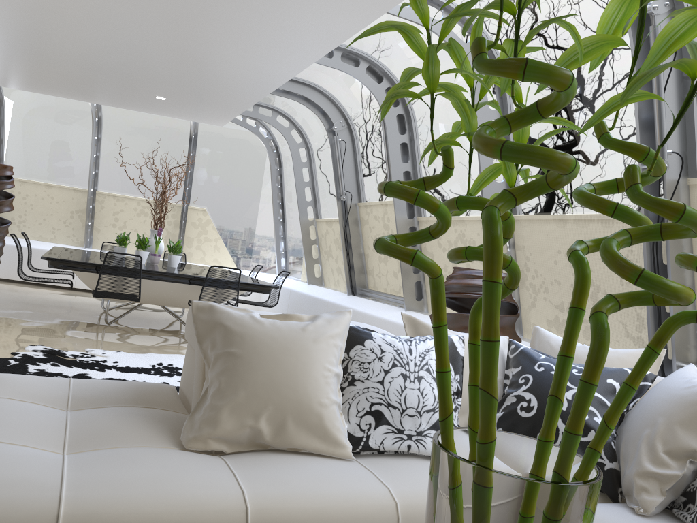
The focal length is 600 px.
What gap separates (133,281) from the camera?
262 inches

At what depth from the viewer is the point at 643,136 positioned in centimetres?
351

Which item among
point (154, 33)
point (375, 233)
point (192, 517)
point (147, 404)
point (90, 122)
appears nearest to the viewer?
point (192, 517)

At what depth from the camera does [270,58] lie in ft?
18.3

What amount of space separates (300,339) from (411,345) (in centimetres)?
46

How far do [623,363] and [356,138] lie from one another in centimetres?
556

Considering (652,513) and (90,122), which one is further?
(90,122)

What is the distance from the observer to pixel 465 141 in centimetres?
555

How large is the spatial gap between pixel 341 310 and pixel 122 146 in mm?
8987

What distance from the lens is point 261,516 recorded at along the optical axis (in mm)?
1616

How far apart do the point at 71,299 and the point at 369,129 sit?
16.9 ft

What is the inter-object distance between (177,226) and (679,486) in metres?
9.72

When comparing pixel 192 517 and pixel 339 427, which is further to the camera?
pixel 339 427

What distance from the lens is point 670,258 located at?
11.6 feet

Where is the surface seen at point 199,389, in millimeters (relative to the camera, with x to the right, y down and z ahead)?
(-572, 494, 2323)

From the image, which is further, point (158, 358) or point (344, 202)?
point (344, 202)

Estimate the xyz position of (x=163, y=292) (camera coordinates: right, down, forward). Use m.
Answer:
(-2.11, 0.35, 6.89)

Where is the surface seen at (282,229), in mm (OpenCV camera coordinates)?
(-1187, -572, 10905)

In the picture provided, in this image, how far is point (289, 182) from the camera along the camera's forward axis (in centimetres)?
1032

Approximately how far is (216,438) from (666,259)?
120 inches

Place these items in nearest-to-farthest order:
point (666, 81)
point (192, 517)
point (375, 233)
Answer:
point (192, 517)
point (666, 81)
point (375, 233)

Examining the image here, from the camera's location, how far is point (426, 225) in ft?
20.6

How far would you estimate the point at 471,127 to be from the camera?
867mm
